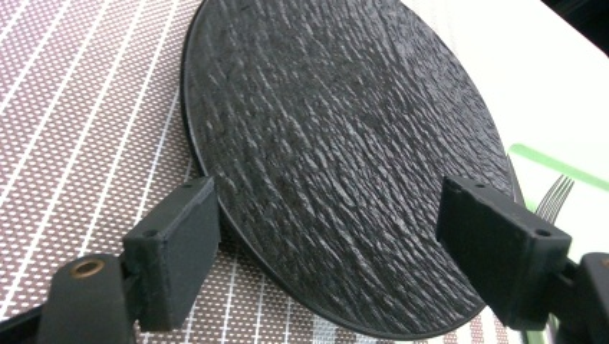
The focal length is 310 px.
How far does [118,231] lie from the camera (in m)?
0.10

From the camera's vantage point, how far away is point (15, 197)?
96 millimetres

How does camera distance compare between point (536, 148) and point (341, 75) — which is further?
point (536, 148)

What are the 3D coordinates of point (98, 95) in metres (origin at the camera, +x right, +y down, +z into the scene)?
(-0.079, -0.029, 0.118)

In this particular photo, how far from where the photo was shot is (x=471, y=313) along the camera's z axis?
145mm

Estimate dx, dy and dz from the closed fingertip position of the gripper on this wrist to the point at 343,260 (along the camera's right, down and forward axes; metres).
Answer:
(0.007, 0.029, 0.017)

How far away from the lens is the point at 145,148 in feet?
0.39

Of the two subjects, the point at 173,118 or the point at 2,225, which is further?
the point at 173,118

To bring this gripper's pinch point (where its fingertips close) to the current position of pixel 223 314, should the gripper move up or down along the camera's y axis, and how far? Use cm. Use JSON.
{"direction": "down", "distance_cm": 4.5}

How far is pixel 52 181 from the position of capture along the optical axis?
101 mm

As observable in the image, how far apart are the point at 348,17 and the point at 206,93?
12.0 cm

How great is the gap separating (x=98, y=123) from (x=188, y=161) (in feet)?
0.11

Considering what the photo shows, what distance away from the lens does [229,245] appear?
123 millimetres

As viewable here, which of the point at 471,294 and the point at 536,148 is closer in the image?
the point at 471,294

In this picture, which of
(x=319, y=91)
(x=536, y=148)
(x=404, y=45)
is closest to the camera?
(x=319, y=91)

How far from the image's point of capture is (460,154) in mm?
201

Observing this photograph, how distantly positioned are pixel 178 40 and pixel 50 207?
0.290 ft

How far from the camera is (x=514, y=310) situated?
70 millimetres

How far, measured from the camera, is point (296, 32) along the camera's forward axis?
0.17 metres

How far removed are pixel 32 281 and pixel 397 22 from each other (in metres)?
0.23

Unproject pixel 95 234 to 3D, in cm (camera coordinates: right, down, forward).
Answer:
(-6.9, 2.0, 10.2)

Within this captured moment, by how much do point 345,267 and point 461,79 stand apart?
0.17 metres

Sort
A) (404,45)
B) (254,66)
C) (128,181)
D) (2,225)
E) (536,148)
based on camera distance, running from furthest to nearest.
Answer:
(536,148) → (404,45) → (254,66) → (128,181) → (2,225)

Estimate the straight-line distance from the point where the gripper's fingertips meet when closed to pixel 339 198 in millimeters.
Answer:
34

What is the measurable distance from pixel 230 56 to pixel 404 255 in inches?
4.81

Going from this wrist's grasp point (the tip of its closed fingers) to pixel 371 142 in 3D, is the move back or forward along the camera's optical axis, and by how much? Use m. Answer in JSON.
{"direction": "forward", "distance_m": 0.058}

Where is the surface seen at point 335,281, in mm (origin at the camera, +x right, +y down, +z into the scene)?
(12, 43, 121)
